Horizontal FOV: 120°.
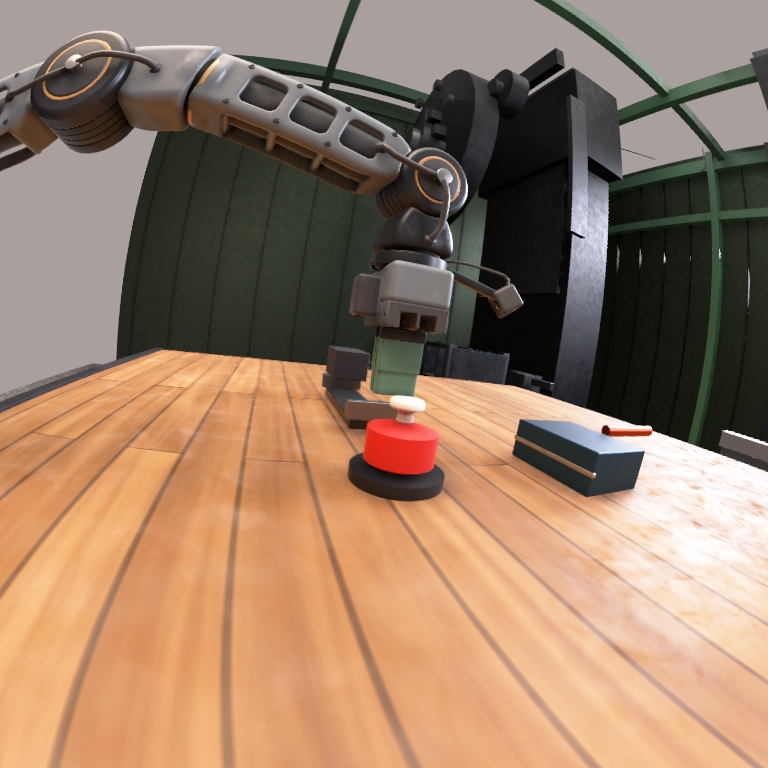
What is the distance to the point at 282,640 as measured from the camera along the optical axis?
128 mm

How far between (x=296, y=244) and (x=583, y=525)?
476.0 centimetres

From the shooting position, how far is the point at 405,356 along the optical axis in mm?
327

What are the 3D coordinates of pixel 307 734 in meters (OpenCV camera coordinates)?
(-0.026, 0.121, 0.083)

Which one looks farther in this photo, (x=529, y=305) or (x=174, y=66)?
(x=529, y=305)

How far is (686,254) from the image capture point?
3772mm

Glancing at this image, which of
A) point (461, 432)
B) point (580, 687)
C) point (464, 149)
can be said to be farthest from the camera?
point (464, 149)

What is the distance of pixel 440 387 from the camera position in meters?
1.032

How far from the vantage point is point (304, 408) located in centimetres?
55.8

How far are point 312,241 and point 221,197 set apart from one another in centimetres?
137.8

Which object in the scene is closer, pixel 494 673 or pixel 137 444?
pixel 494 673

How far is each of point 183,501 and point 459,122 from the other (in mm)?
3199

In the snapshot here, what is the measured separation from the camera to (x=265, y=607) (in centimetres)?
14.7

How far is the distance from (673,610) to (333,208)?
5.051 meters

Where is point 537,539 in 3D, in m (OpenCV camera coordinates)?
(0.116, 0.118, 0.244)

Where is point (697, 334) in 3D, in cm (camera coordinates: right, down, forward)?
(426.6, -67.4, 367.6)

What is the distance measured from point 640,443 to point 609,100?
13.541ft

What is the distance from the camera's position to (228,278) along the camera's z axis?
4241 mm

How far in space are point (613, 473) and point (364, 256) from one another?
4.764 meters

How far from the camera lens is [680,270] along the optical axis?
390.1 centimetres

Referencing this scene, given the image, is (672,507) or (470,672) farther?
(672,507)

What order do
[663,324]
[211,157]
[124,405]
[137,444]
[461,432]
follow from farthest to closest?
[663,324] → [211,157] → [461,432] → [124,405] → [137,444]

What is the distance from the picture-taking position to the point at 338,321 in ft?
15.670
